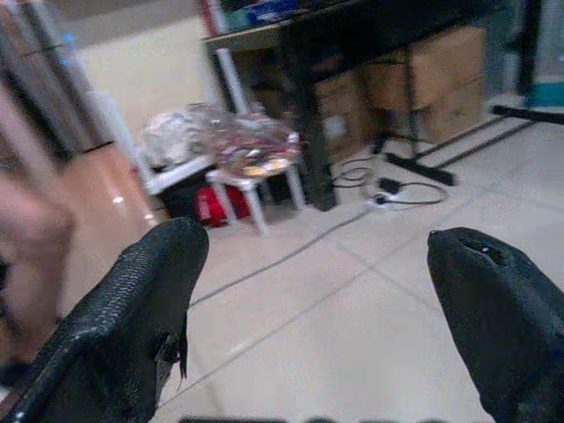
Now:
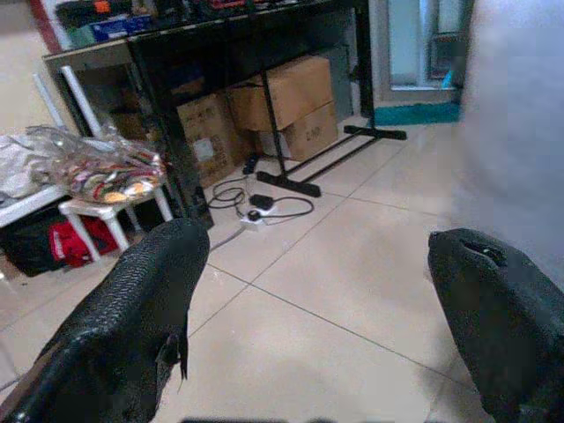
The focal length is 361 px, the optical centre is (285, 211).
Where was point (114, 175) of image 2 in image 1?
[255, 151]
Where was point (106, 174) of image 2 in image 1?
[249, 149]
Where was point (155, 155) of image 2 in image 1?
[293, 133]
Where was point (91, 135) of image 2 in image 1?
[235, 109]
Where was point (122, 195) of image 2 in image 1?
[260, 169]
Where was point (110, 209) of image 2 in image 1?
[249, 181]
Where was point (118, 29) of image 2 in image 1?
[267, 10]
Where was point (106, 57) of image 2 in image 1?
[256, 40]
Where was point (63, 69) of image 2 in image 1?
[219, 51]
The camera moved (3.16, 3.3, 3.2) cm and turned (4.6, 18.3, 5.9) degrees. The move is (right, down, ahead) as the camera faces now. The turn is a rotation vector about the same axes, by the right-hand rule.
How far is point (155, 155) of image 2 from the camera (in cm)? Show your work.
Same point in image 1: (293, 133)
Lens distortion: small
With the camera's turn undone = (293, 133) rotated by (-4.6, -18.3, -5.9) degrees = (168, 166)
Parallax in x = 168 - 155 = 13 px
Pixels from centre = 168 - 285 = -117 px
Depth = (focal length × move right - pixels from centre × move ahead) / parallax = (361 × 3.16 - (-117) × 3.2) / 13 = (1140.76 - (-374.4)) / 13 = 1515.16 / 13 = 116.6 cm
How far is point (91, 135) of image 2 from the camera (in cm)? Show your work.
Same point in image 1: (235, 109)
Lens distortion: small
With the camera's turn undone = (235, 109) rotated by (-4.6, -18.3, -5.9) degrees = (100, 143)
Parallax in x = 100 - 91 = 9 px, too small to triangulate
Depth ≈ 151.4 cm
